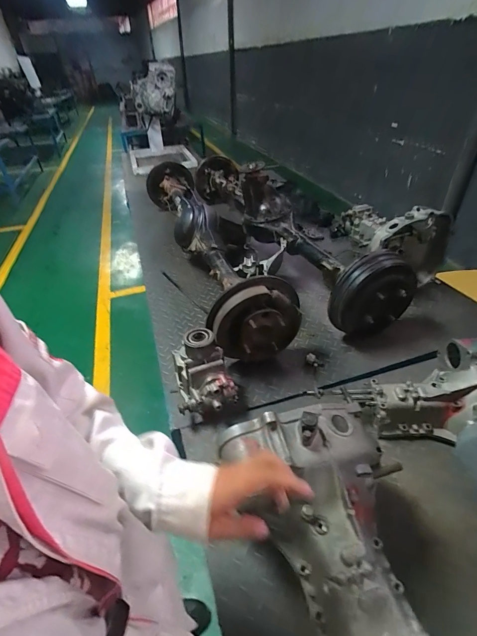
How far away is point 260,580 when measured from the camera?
58.4cm

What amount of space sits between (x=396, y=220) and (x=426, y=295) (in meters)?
0.298

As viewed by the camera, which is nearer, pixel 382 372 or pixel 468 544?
pixel 468 544

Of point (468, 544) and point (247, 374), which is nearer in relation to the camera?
point (468, 544)

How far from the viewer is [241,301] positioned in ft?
2.823

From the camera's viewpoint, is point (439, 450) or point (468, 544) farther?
point (439, 450)

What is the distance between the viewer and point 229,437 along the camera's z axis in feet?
1.716

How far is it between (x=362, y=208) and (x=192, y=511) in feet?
4.567

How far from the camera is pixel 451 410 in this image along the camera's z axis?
2.500ft

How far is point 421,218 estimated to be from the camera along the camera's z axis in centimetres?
113.2

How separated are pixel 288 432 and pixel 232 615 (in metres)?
0.322

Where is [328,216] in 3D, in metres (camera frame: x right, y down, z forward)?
(0.470, -0.530, 1.763)

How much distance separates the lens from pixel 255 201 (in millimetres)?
1466

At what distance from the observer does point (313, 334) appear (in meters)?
1.099

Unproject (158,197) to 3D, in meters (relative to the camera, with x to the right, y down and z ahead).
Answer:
(-0.497, -0.747, 2.095)

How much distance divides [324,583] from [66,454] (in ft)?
1.294

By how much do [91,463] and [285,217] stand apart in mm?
1274

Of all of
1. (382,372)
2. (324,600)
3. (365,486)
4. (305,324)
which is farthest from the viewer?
(305,324)

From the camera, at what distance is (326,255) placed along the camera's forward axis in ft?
3.830

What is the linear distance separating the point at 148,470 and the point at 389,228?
3.516ft

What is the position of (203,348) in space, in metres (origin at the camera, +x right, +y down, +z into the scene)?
(-0.084, 0.075, 0.825)

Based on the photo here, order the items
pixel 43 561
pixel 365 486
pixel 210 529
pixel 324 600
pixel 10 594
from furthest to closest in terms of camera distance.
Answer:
1. pixel 365 486
2. pixel 324 600
3. pixel 210 529
4. pixel 43 561
5. pixel 10 594

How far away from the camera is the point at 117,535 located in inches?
12.48
